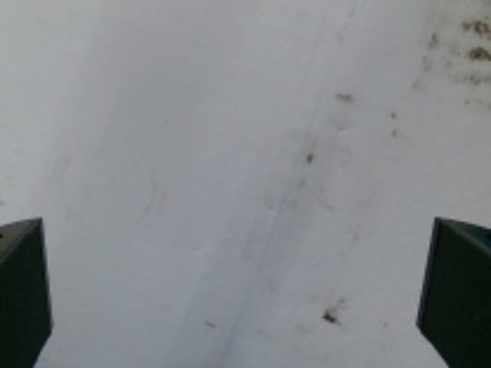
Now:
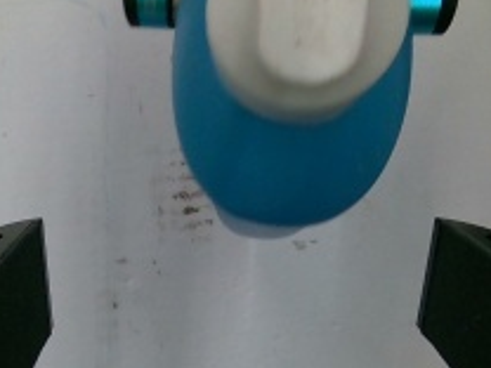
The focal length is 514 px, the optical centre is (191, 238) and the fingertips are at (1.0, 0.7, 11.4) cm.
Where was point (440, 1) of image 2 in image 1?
out of view
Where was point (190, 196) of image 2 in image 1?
[490, 33]
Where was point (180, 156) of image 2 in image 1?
out of view
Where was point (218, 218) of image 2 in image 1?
out of view
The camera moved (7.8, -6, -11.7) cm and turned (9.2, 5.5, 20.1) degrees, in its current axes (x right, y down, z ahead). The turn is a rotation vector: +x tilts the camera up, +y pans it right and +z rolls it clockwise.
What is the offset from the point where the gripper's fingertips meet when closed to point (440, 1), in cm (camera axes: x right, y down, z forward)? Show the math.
In image 1: out of view, so can't triangulate
Depth by eye ≈ 13.9 cm
Right of the camera = (x − centre x) × depth / focal length = (440 − 191) × 13.9 / 514 = 6.7 cm
Down from the camera = (y − centre y) × depth / focal length = (1 − 238) × 13.9 / 514 = -6.4 cm
From the fingertips = (right, down, depth) − fingertips = (6.7, -6.4, 13.9) − (1.0, 0.7, 11.4) = (5.7, -7.1, 2.5) cm
Between the fingers? no
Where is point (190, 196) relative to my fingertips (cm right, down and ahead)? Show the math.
In image 1: (490, 33)
Lens distortion: small
Corrected for the turn = (490, 33) rotated by (-9.2, -5.5, -20.1) degrees = (348, 57)
Disparity in x = 348 − 190 = 158 px
Pixels from centre = 348 − 191 = 157 px
Depth = (focal length × move right − pixels from centre × move ahead) / disparity = (514 × 7.8 − 157 × (-11.7)) / 158 = (4009.2 − (-1836.9)) / 158 = 5846.1 / 158 = 37.0 cm
Right of the camera = (x − centre x) × depth / focal length = (190 − 191) × 37.0 / 514 = -0.1 cm
Down from the camera = (y − centre y) × depth / focal length = (196 − 238) × 37.0 / 514 = -3.0 cm
From the fingertips = (right, down, depth) − fingertips = (-0.1, -3.0, 37.0) − (1.0, 0.7, 11.4) = (-1.1, -3.7, 25.6) cm
Between the fingers? no
